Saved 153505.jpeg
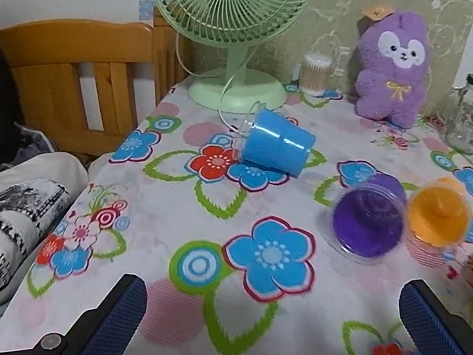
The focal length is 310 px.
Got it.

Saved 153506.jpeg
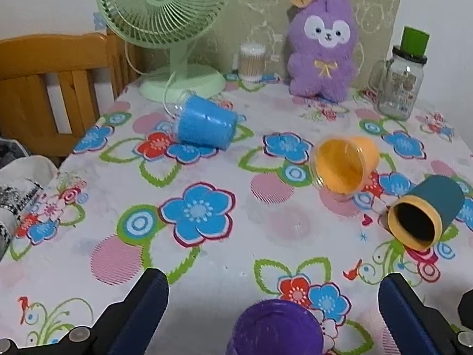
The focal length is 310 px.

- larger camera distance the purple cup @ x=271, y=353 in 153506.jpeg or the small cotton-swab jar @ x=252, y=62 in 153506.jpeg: small cotton-swab jar
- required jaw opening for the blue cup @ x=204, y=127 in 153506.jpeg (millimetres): 80
